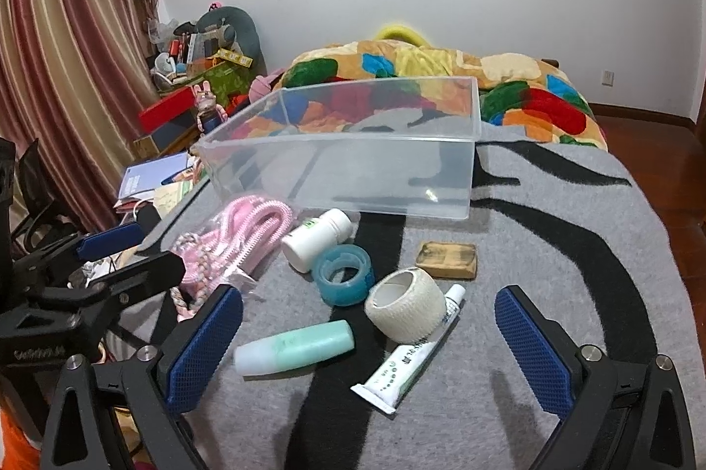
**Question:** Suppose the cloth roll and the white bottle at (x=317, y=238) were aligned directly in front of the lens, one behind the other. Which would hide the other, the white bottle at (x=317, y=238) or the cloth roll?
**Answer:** The cloth roll

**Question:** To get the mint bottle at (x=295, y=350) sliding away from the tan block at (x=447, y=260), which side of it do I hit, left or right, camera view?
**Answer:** Right

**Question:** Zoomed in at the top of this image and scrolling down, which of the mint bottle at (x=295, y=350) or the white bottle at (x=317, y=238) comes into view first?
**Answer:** The white bottle

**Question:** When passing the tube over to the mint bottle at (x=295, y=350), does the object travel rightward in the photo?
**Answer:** No

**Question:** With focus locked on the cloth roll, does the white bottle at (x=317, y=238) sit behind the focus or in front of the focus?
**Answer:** Behind the focus

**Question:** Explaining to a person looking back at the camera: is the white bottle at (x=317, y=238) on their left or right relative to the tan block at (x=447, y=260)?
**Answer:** Right

